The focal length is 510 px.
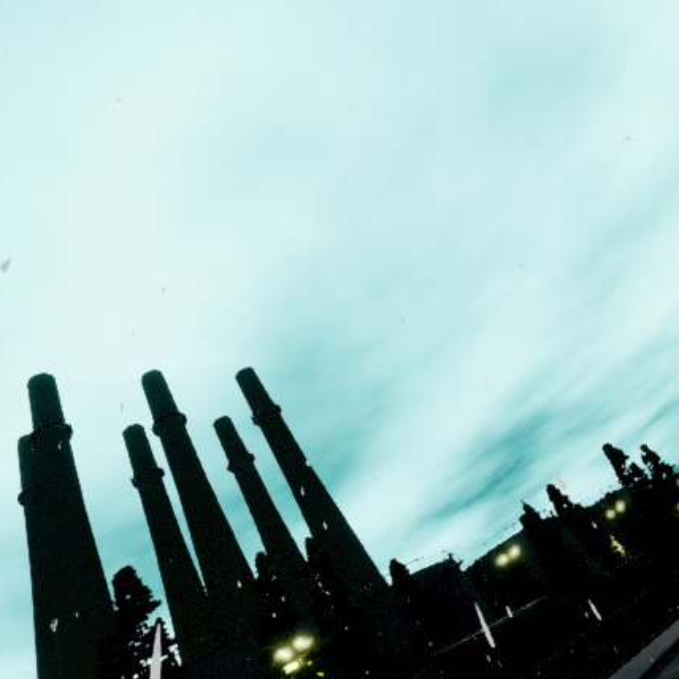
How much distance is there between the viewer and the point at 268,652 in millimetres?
32756

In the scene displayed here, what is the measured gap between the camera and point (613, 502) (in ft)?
240

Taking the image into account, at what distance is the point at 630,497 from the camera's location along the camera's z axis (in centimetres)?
8329

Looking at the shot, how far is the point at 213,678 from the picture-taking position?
36.2 meters

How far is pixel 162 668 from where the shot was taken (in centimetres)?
3177

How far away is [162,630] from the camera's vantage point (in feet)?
110

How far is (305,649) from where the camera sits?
3367 cm
